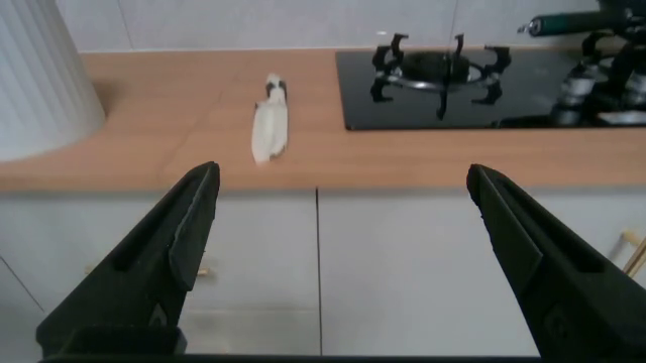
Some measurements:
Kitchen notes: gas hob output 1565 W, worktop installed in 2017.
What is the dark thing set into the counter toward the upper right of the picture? It's a black gas stove top.
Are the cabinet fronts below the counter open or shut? They are shut.
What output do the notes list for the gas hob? The notes list an output of 1565 W for the gas hob.
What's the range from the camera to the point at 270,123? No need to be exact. 410 mm.
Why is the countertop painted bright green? The countertop isn't green; it's a light orange-brown colour.
